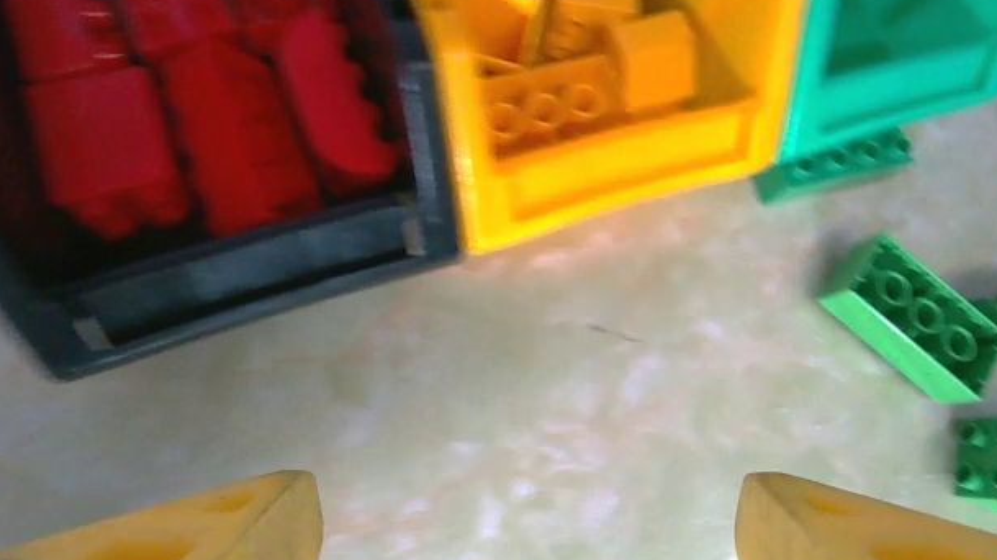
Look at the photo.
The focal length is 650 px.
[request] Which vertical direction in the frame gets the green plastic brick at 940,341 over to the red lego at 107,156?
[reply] Up.
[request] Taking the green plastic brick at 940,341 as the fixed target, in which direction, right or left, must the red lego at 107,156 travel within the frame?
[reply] Right.
